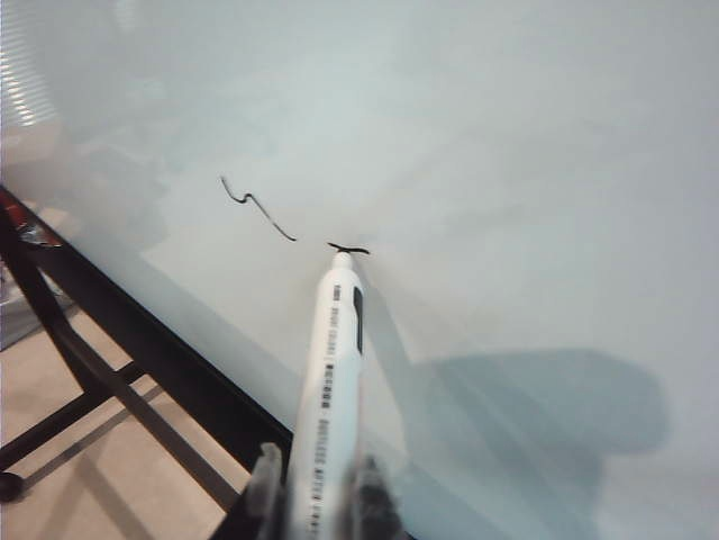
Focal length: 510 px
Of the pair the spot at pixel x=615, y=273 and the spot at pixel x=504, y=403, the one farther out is the spot at pixel x=504, y=403.
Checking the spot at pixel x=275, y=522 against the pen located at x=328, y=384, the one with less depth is the spot at pixel x=275, y=522.
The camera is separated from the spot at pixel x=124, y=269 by 45.4 cm.
